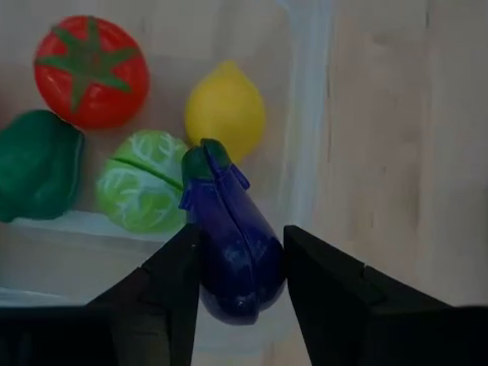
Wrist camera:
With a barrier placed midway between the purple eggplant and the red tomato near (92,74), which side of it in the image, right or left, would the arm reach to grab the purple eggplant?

Right.

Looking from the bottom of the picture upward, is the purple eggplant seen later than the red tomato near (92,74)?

No.

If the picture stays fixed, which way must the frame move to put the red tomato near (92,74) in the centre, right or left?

Left.

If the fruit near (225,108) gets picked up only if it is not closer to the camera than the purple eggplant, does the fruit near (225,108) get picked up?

Yes.

